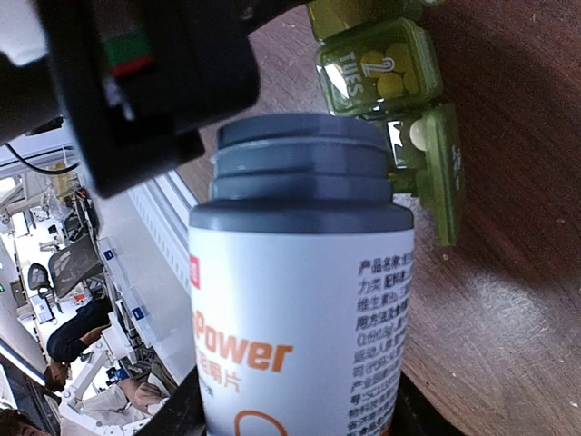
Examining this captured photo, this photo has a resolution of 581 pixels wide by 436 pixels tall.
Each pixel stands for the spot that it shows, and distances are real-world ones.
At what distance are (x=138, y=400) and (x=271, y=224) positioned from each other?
3.115ft

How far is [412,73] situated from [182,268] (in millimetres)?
297

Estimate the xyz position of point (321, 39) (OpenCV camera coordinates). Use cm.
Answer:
(1.0, -6.5, 10.1)

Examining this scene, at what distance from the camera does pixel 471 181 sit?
0.102m

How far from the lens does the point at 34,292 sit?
1.528 meters

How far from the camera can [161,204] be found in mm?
307

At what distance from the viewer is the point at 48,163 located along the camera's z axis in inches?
22.00

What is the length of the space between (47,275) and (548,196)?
96.99 inches

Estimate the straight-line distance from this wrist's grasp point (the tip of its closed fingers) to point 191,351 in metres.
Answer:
0.381

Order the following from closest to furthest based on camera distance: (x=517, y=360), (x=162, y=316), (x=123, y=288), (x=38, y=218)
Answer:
(x=517, y=360) < (x=162, y=316) < (x=123, y=288) < (x=38, y=218)

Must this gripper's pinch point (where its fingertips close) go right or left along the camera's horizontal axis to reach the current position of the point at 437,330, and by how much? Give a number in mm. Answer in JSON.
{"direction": "right", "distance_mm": 66}

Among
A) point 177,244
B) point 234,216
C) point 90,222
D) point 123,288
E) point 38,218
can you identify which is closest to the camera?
point 234,216

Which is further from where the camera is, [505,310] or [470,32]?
[505,310]

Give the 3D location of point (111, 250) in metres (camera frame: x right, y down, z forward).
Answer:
(-0.426, 0.080, 0.626)

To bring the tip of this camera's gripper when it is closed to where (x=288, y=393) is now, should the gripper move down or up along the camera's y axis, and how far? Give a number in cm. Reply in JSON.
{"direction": "up", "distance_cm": 2.1}

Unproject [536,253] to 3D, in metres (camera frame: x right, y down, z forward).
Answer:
(0.091, 0.014, 0.091)

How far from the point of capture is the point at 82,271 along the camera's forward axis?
1747mm

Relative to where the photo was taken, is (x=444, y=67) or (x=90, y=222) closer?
(x=444, y=67)

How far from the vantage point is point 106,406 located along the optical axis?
2.439 feet

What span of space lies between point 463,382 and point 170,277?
33.1 cm

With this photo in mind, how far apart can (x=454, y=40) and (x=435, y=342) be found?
134mm

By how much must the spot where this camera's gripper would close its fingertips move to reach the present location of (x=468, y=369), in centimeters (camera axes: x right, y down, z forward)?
(8.4, 2.1, 3.0)

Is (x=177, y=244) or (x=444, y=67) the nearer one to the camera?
(x=444, y=67)

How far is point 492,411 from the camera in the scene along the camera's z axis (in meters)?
0.115

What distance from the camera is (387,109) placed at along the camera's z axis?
0.092m

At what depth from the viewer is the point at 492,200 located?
0.099m

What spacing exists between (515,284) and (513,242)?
1.8 cm
